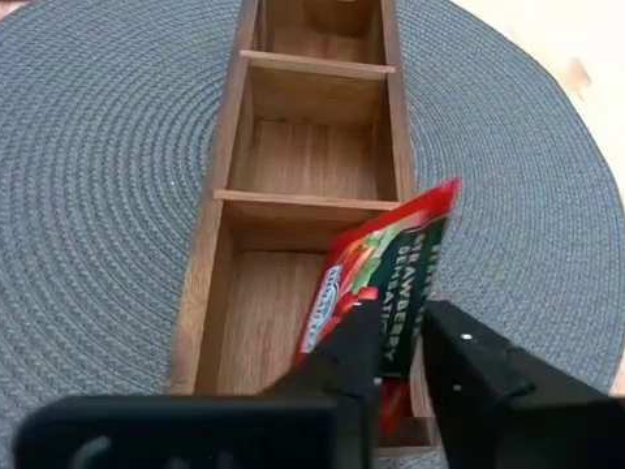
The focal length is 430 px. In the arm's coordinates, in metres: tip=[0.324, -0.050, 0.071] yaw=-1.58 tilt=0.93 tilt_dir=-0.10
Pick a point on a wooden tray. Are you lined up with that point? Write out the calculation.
Wooden tray: at (310, 168)
Spot straight below the gripper: (400, 315)
Gap right in the picture ≈ -0.029 m
Gap up in the picture ≈ 0.100 m
Picture right, in the arm's axes = (cos(yaw), sin(yaw)) = (cos(-1.58), sin(-1.58)) = (-0.009, -1.000)
Picture up, in the arm's axes = (-sin(yaw), cos(yaw)) = (1.000, -0.009)
Move = gap right × picture right + gap up × picture up = -0.029 × (-0.009, -1.000) + 0.100 × (1.000, -0.009) = (0.100, 0.028) m
Goal = tip + move = (0.324, -0.050) + (0.100, 0.028) = (0.424, -0.022) m
Distance to move = √(0.100² + 0.028²) = 0.104 m
Lined up (within 0.02 m)? 0.104 ≥ 0.02, so no
